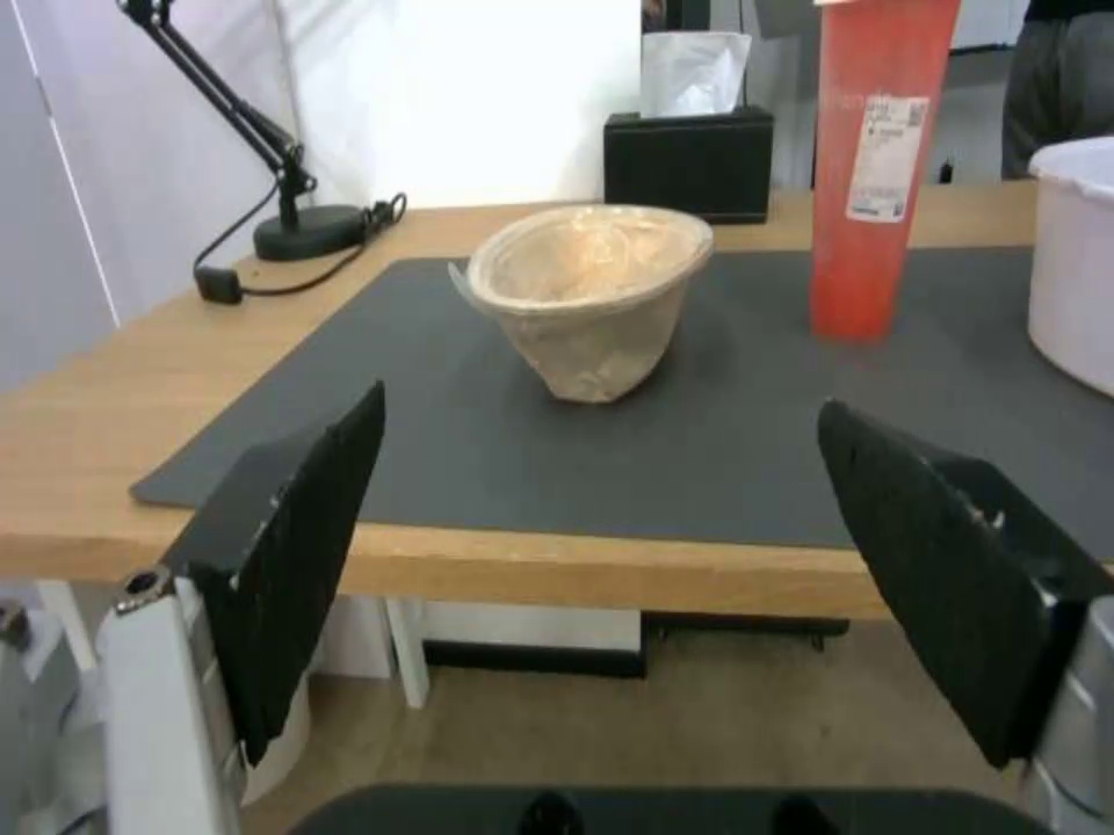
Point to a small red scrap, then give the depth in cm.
I can't tell, because I don't see any small red scrap.

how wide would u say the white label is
3.8 centimetres

